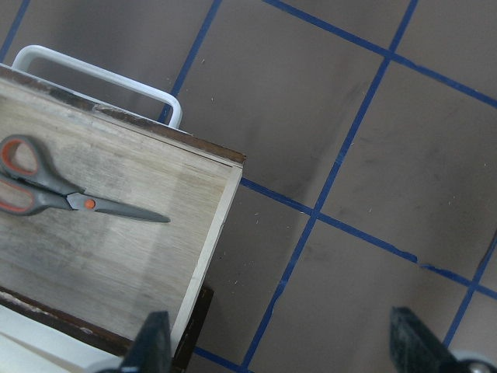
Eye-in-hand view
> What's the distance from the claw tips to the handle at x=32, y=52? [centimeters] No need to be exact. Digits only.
35
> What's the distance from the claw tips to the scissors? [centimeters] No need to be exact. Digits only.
31
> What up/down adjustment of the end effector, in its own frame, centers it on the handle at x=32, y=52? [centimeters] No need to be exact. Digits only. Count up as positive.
17
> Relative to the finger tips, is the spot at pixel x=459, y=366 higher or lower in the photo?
lower
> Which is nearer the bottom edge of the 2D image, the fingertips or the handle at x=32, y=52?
the fingertips
